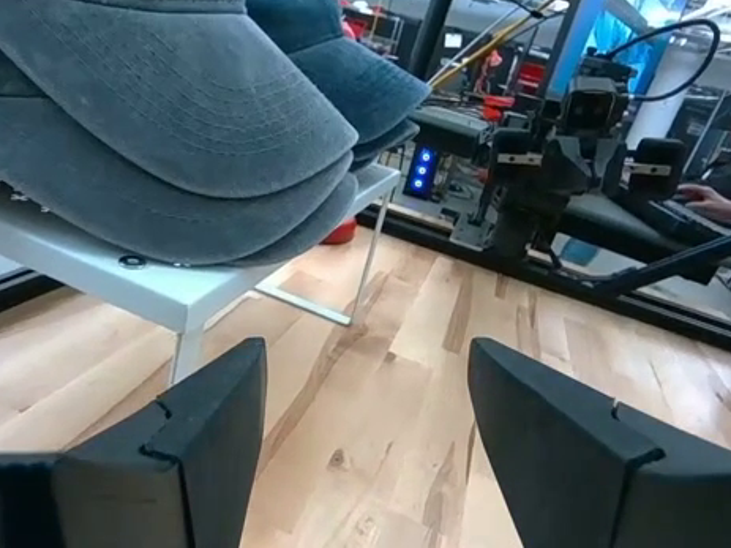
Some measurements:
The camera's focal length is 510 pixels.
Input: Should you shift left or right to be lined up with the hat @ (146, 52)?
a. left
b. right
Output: a. left
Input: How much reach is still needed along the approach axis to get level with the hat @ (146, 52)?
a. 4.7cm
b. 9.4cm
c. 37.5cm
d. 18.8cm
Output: b. 9.4cm
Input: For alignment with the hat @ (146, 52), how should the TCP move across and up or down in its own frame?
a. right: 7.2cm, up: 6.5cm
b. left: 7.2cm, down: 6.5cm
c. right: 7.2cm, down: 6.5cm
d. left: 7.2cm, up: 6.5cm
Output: d. left: 7.2cm, up: 6.5cm
